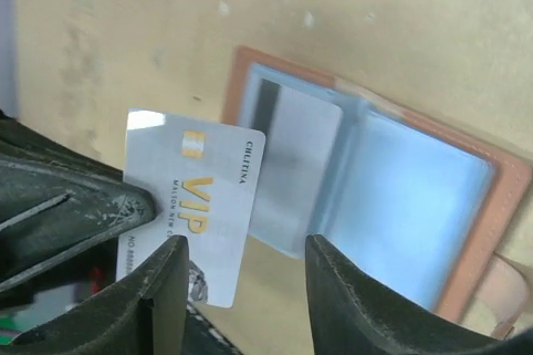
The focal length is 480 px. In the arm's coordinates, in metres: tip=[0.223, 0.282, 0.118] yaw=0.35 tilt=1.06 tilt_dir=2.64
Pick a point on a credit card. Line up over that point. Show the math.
Credit card: at (199, 199)
Going straight down, the gripper lands at: (410, 204)
Gap right in the image ≈ -0.050 m
Gap up in the image ≈ 0.005 m
Image right, in the arm's axes = (cos(yaw), sin(yaw)) = (cos(0.35), sin(0.35)) = (0.939, 0.343)
Image up, in the arm's axes = (-sin(yaw), cos(yaw)) = (-0.343, 0.939)
Move = gap right · image right + gap up · image up = -0.050 · (0.939, 0.343) + 0.005 · (-0.343, 0.939) = (-0.049, -0.012) m
New position = tip + move = (0.223, 0.282) + (-0.049, -0.012) = (0.174, 0.270) m
Distance to move = √((-0.049)² + (-0.012)²) = 0.050 m
Lined up before the move (within 0.02 m)? 0.050 ≥ 0.02, so no
